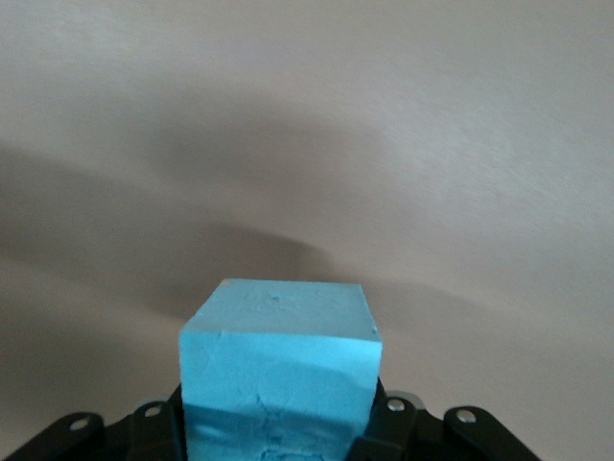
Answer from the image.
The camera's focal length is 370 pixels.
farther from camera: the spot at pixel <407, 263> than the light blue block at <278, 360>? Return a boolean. true
